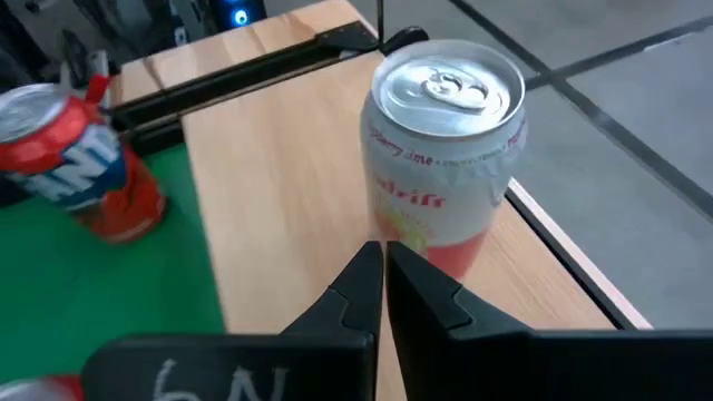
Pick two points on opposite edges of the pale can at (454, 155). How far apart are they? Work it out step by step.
True size ~ 6.3 cm
Opposite edges: (361, 119), (510, 177)
Size in pixels = sqrt((510 - 361)**2 + (177 - 119)**2) = 160 px
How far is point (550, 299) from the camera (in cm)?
20.1
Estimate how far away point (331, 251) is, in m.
0.231
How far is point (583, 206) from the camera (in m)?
1.180
